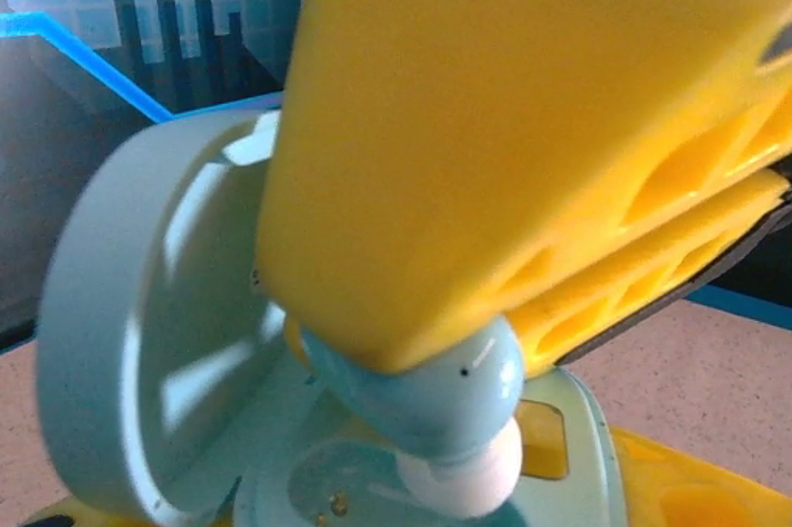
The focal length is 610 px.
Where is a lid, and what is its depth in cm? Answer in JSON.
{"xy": [123, 414], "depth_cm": 4.3}
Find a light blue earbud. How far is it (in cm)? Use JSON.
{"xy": [444, 409], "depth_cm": 4.5}
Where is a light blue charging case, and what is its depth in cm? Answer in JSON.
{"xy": [143, 275], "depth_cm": 4.2}
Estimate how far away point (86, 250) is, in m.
0.043
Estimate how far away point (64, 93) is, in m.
0.519
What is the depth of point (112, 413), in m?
0.043
